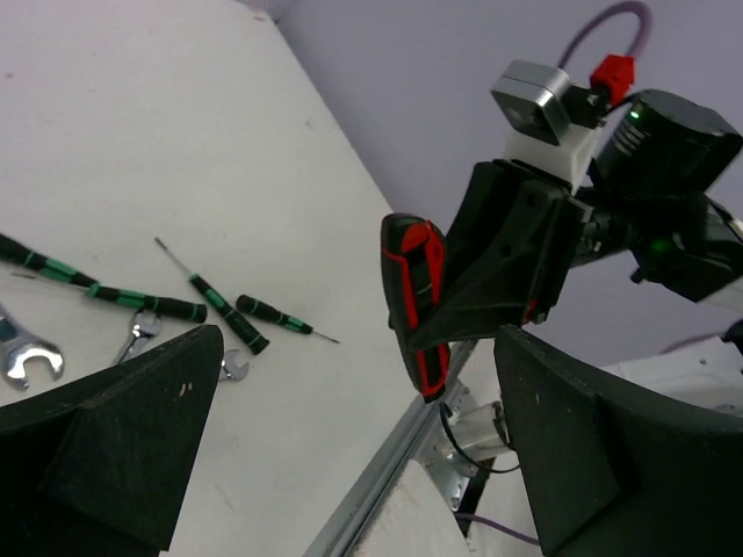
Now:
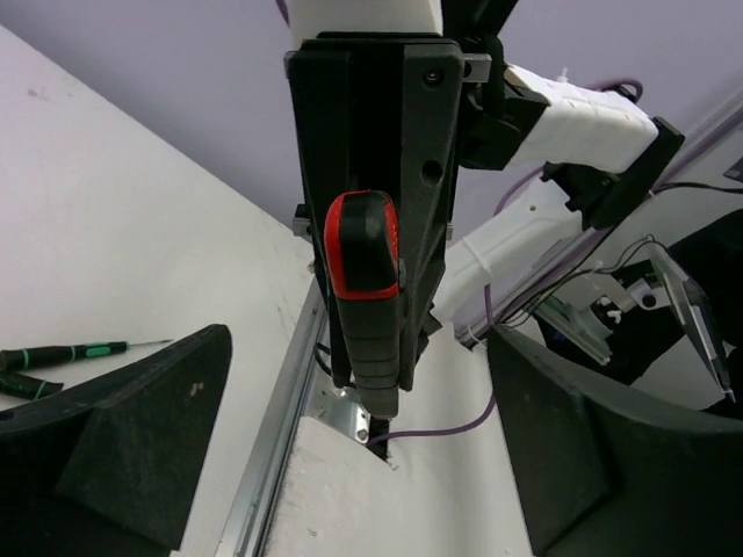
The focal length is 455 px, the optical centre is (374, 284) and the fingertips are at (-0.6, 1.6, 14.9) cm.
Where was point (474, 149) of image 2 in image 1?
[675, 279]
